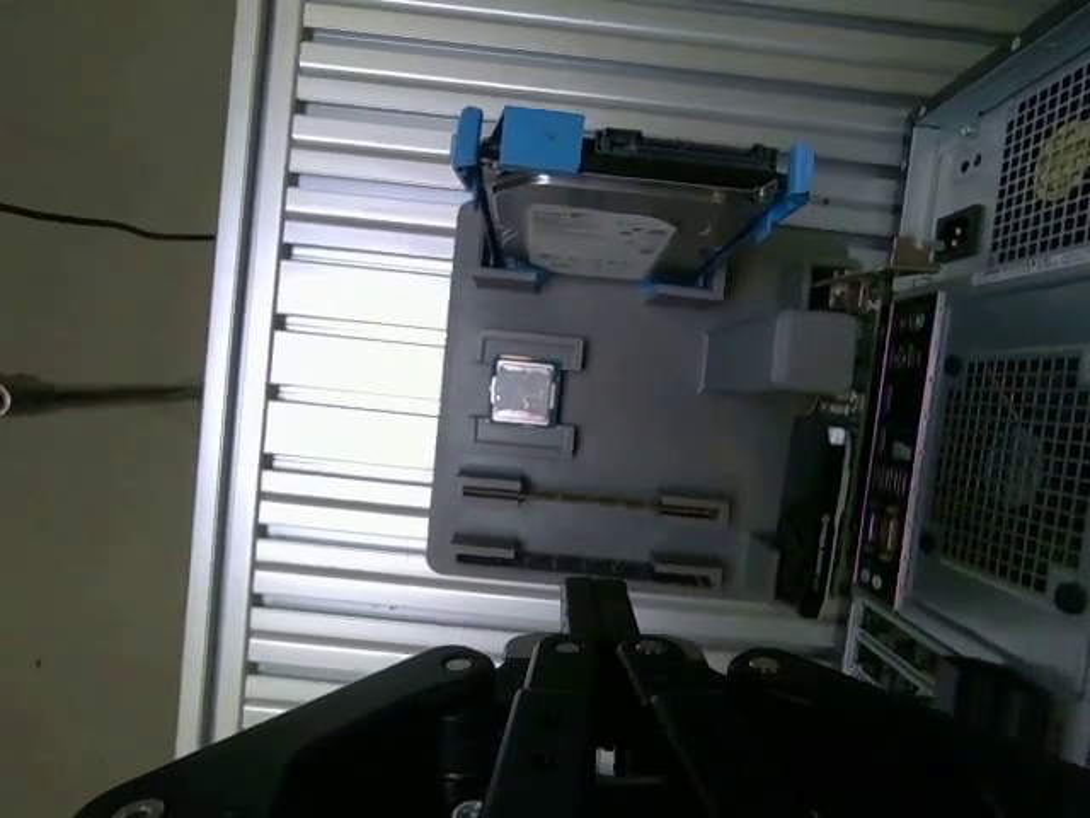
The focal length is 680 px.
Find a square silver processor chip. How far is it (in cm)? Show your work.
Pixel: (523, 387)
Edge pixels: (492, 388), (558, 395)
Apparent size = √((558 − 492)² + (395 − 388)²) = 66 px
True size ≈ 3.5 cm
Distance from the camera = focal length × true size / apparent size = 680 × 3.5 / 66 = 36.1 cm
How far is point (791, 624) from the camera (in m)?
0.384
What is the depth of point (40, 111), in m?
1.156
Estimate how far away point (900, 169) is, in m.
0.374
